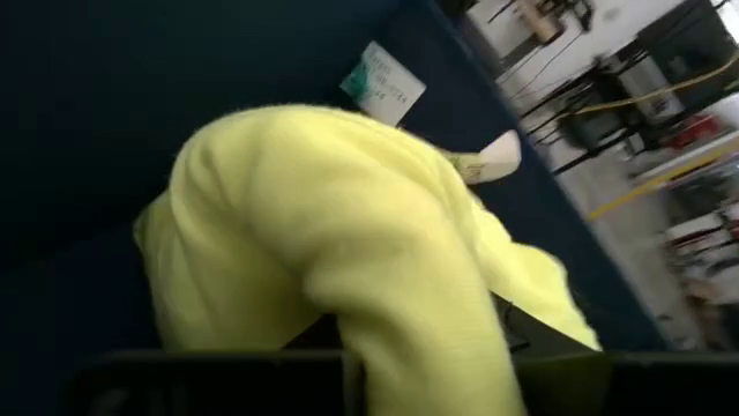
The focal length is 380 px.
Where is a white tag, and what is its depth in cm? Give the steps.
Pixel: (381, 86)
Edges: (357, 66), (409, 109)
Size in pixels = sqrt((409 - 357)**2 + (109 - 66)**2) = 67 px
Physical size ~ 3.8 cm
Depth = focal length * physical size / size in pixels = 380 * 3.8 / 67 = 21.6 cm
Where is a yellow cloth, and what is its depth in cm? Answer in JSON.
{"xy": [316, 218], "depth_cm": 7.3}
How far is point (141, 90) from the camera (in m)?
0.119
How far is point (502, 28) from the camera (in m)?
2.335
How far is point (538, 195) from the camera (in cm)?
21.3
